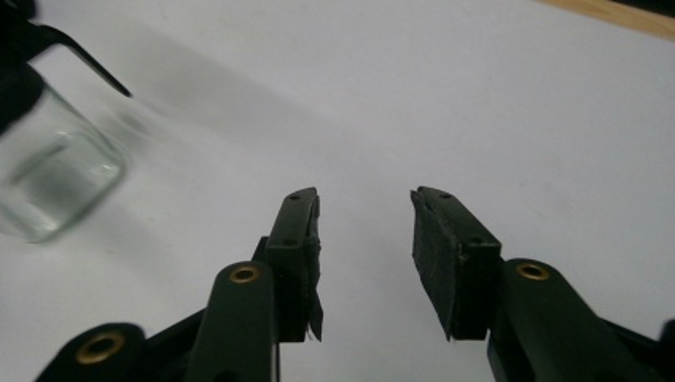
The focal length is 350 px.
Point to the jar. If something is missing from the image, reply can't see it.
(51, 179)

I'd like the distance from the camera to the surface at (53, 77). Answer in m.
approximately 0.270 m

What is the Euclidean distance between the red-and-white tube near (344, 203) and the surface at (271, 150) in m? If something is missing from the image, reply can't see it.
can't see it

